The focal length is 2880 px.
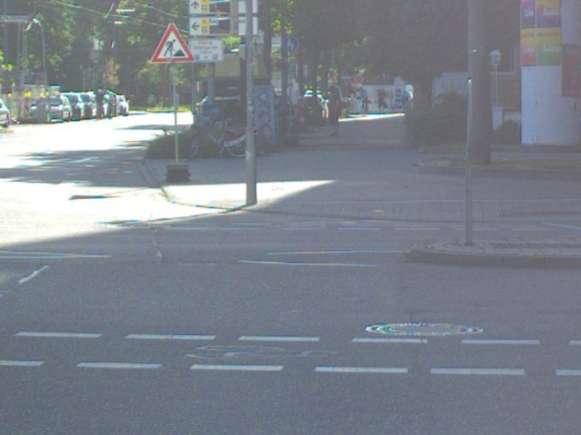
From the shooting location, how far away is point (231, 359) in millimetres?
16983

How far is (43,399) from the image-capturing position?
14813 millimetres

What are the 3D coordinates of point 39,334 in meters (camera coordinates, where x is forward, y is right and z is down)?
(18.32, -1.58, 0.74)

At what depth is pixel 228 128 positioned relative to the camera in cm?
6731

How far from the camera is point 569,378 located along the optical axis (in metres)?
16.3

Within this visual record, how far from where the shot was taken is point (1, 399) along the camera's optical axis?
15.0 metres

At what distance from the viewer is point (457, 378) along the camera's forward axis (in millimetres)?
16234

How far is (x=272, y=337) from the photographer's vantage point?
18.6 meters

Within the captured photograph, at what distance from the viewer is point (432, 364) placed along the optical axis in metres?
17.0

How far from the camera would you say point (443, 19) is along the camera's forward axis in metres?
72.0
